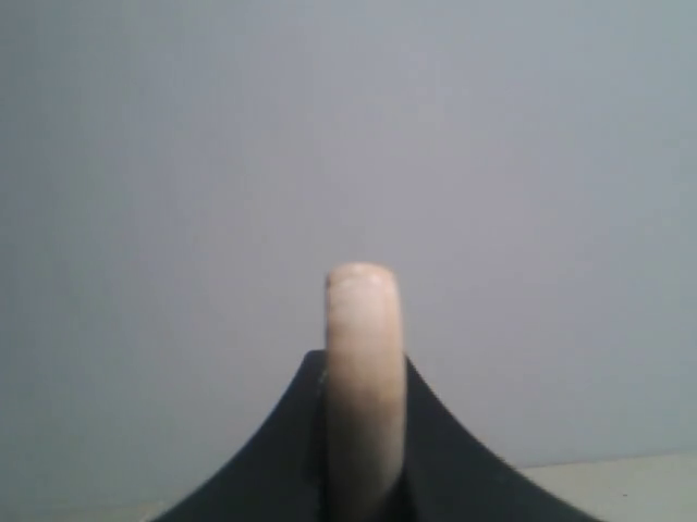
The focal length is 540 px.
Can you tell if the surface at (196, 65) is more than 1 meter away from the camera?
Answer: no
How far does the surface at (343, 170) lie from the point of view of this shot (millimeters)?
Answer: 557 millimeters
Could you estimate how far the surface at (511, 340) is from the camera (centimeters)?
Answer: 60.1 centimeters
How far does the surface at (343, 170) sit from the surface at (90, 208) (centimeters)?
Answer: 26.9 centimeters
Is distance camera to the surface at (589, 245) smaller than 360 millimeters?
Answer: no
